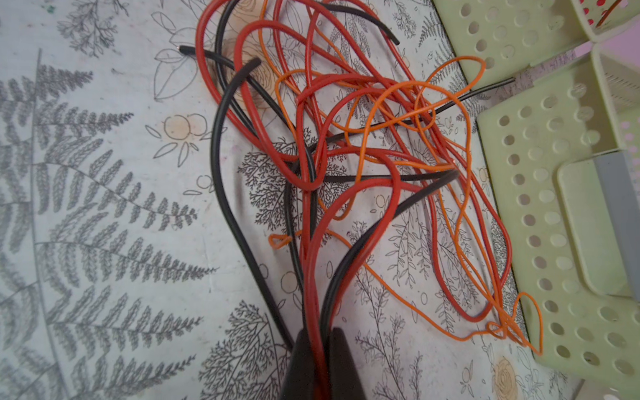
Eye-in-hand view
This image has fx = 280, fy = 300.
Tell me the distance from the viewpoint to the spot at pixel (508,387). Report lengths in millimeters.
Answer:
202 millimeters.
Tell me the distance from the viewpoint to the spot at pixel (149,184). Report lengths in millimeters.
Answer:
112 millimeters.
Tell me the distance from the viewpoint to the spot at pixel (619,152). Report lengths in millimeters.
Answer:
156 millimeters.
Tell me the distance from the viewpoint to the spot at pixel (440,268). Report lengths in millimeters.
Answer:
188 millimeters.
